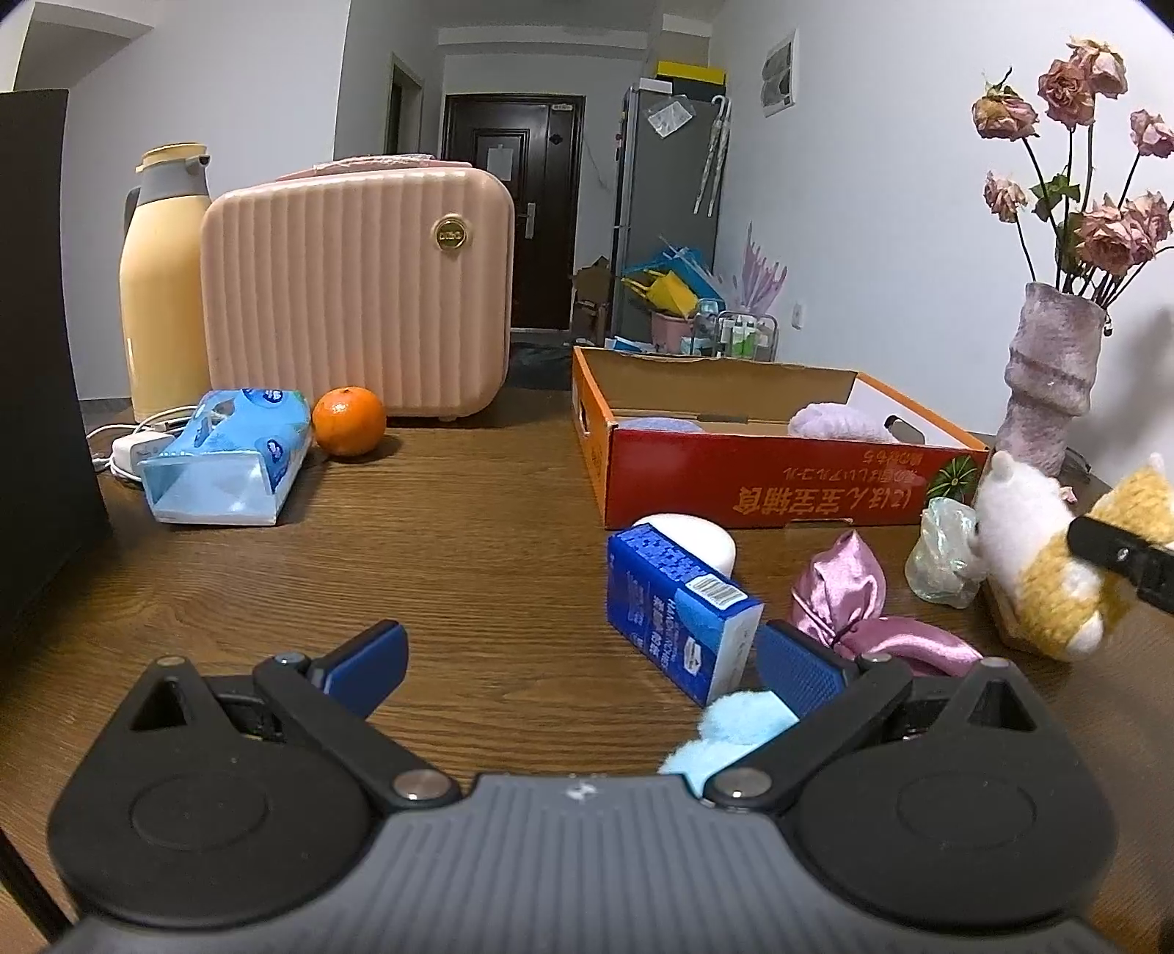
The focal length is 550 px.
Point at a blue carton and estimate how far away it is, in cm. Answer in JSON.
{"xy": [676, 617], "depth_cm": 22.1}
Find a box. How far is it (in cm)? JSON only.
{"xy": [764, 492], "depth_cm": 35.5}
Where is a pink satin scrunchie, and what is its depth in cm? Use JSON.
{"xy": [852, 602], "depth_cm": 22.7}
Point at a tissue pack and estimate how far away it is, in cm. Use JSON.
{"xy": [228, 459], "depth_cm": 29.9}
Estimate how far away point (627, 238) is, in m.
2.784
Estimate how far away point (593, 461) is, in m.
0.391
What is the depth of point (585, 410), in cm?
43.2
